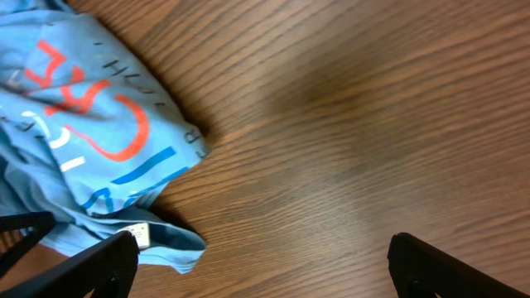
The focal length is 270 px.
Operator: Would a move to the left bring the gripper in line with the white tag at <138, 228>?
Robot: yes
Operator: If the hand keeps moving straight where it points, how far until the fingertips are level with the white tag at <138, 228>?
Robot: Around 5.7 inches forward.
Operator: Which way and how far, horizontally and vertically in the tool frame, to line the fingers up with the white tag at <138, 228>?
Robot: Move 5.1 inches left and 4.7 inches down.
